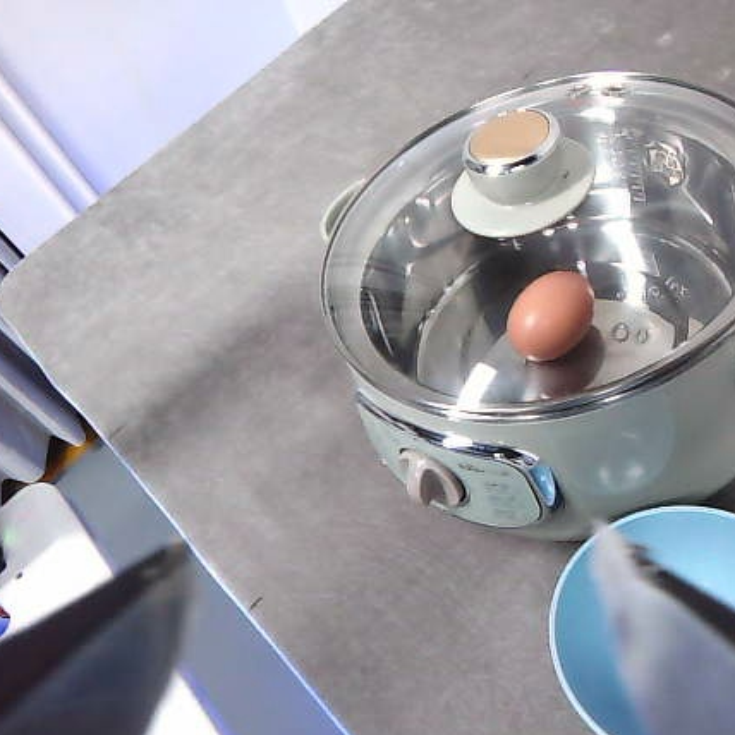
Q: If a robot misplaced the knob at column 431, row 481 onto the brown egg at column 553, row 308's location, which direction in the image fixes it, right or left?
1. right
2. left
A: 2
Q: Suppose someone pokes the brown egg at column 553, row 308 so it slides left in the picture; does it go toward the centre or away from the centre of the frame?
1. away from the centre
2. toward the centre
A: 2
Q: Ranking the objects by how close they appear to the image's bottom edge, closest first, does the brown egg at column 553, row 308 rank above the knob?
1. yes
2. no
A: 2
